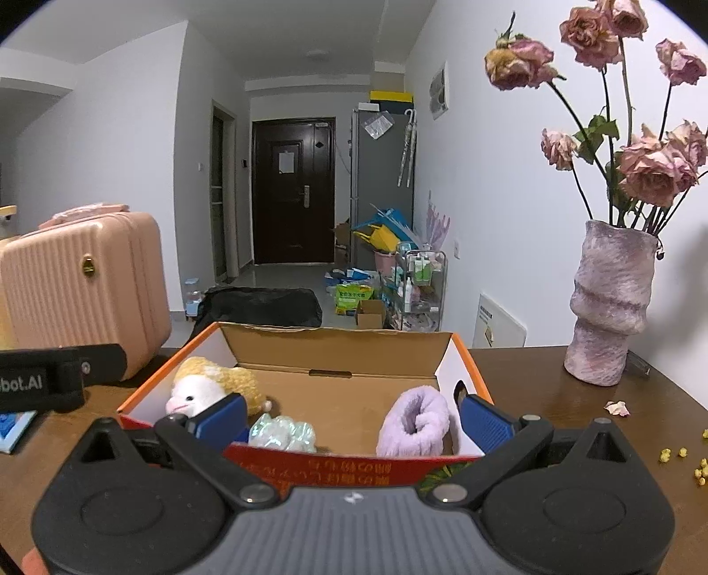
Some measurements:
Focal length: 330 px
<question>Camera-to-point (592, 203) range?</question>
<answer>Approximately 639 mm</answer>
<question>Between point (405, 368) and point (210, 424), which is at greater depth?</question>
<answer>Point (405, 368)</answer>
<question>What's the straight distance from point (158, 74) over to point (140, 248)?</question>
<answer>Approximately 2751 mm</answer>
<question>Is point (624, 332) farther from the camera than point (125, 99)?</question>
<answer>No</answer>
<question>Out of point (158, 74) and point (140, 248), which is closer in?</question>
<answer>Point (140, 248)</answer>
